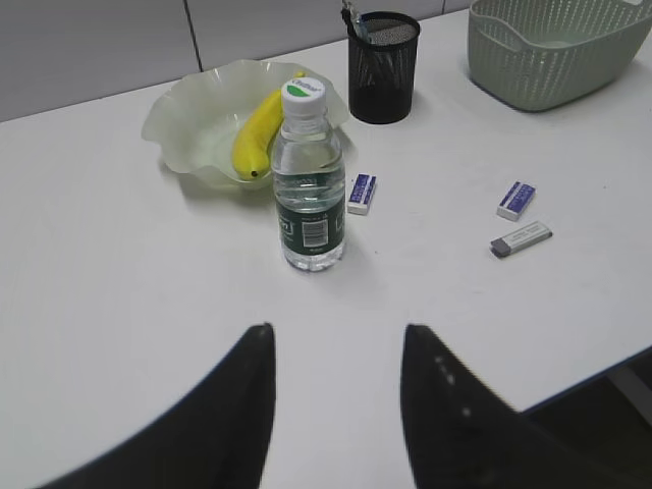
to get centred horizontally in the frame, the blue-and-white eraser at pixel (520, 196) needs to go left.
Measured along the camera's axes, the move that sends the blue-and-white eraser at pixel (520, 196) to where the bottle at pixel (307, 153) is comes to 201 mm to the left, 23 mm up and 133 mm back.
